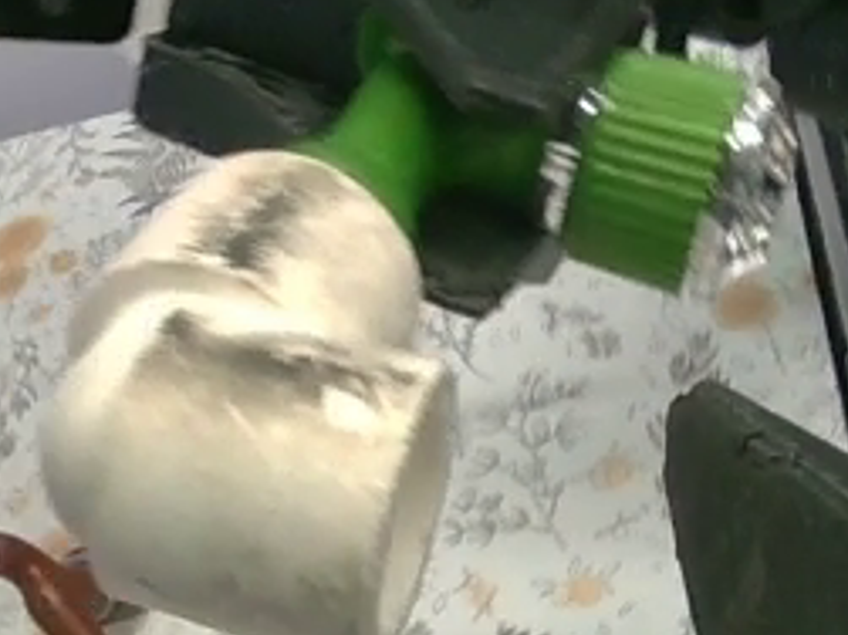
Which side of the ribbed green knob at 663,119, right or left in the camera view, faces away from the white fitting at 251,427? Answer: Right
In a nearest-first ordering of the ribbed green knob at 663,119 and the white fitting at 251,427 by distance from the camera, would placing the white fitting at 251,427 first be correct or wrong? Answer: Correct
If the arm picks up the ribbed green knob at 663,119 and sets it down on the white fitting at 251,427, is its sideways motion in the image leftward? Answer: Yes
